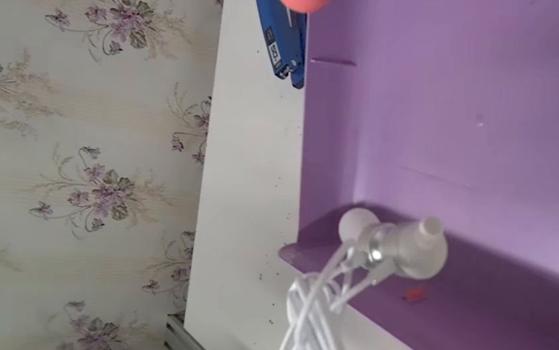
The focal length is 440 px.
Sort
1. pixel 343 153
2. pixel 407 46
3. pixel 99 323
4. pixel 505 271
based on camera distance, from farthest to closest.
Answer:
pixel 99 323
pixel 343 153
pixel 407 46
pixel 505 271

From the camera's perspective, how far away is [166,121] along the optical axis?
2.370 ft

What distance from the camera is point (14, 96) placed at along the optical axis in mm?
630

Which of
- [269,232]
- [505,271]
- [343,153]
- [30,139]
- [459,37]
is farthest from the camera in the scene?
[30,139]

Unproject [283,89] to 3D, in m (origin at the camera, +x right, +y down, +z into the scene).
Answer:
(0.009, -0.086, 0.520)

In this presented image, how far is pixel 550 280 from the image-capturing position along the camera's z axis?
18.2 centimetres

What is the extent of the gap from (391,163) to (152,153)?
518mm

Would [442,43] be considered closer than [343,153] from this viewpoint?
Yes

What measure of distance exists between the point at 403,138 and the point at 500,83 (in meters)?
0.064

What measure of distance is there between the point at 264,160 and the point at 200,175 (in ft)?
0.797

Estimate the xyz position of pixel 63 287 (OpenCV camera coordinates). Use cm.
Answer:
(-29.9, 15.4, 67.5)

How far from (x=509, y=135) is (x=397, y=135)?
72mm

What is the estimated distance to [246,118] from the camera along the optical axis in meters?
0.582

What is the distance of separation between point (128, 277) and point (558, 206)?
655 mm

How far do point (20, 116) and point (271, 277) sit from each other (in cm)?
38.0

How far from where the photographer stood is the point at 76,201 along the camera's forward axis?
674 millimetres

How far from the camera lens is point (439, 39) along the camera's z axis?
0.235 m

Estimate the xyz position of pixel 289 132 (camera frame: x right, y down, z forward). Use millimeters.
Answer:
(15, -41, 501)

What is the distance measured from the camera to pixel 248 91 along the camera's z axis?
585 mm

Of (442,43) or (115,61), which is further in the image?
(115,61)

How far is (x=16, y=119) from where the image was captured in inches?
24.92

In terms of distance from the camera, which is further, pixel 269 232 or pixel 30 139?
pixel 30 139

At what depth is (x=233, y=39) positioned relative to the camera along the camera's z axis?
63.2 centimetres
